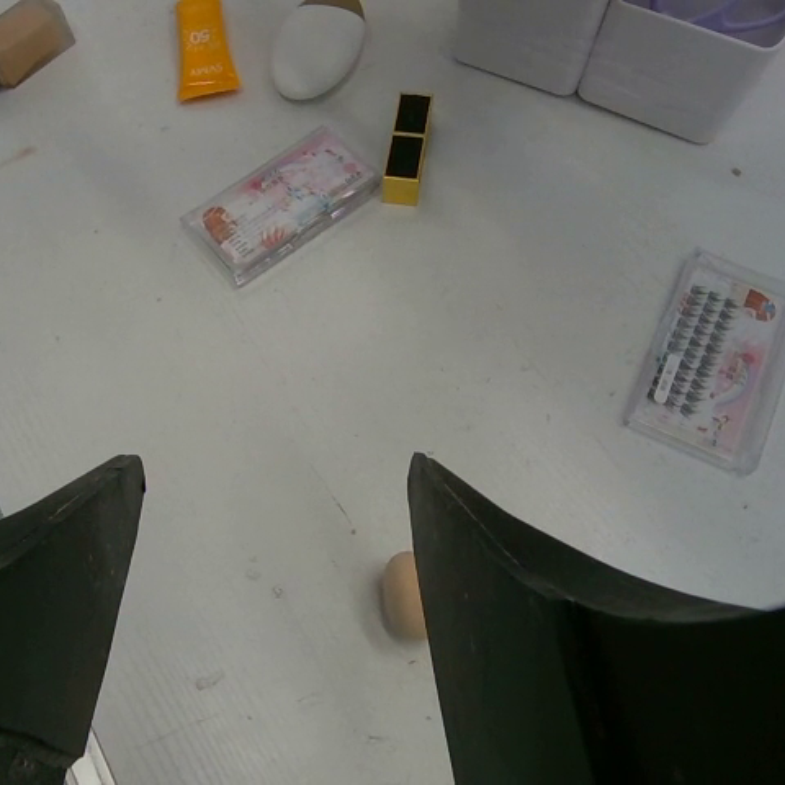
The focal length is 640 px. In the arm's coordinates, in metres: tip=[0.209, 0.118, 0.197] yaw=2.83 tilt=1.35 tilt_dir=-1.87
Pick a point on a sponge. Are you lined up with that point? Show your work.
Sponge: pixel (399, 594)
Going straight down, the gripper lands at: (313, 601)
Error right in the picture ≈ 0.040 m
Error up in the picture ≈ -0.002 m
Picture right, in the arm's axes = (cos(yaw), sin(yaw)) = (cos(2.83), sin(2.83)) = (-0.952, 0.307)
Picture up, in the arm's axes = (-sin(yaw), cos(yaw)) = (-0.307, -0.952)
Move = error right · picture right + error up · picture up = 0.040 · (-0.952, 0.307) + (-0.002) · (-0.307, -0.952) = (-0.037, 0.014) m
Target = tip + move = (0.209, 0.118) + (-0.037, 0.014) = (0.172, 0.132) m
Distance to move = √((-0.037)² + 0.014²) = 0.040 m
Lined up (within 0.02 m)? 0.040 ≥ 0.02, so no
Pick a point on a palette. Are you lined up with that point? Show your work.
Palette: pixel (277, 203)
Going straight down, the gripper lands at: (313, 601)
Error right in the picture ≈ -0.023 m
Error up in the picture ≈ 0.236 m
Picture right, in the arm's axes = (cos(yaw), sin(yaw)) = (cos(2.83), sin(2.83)) = (-0.952, 0.307)
Picture up, in the arm's axes = (-sin(yaw), cos(yaw)) = (-0.307, -0.952)
Move = error right · picture right + error up · picture up = -0.023 · (-0.952, 0.307) + 0.236 · (-0.307, -0.952) = (-0.051, -0.232) m
Target = tip + move = (0.209, 0.118) + (-0.051, -0.232) = (0.158, -0.114) m
Distance to move = √((-0.051)² + (-0.232)²) = 0.238 m
Lined up (within 0.02 m)? 0.238 ≥ 0.02, so no
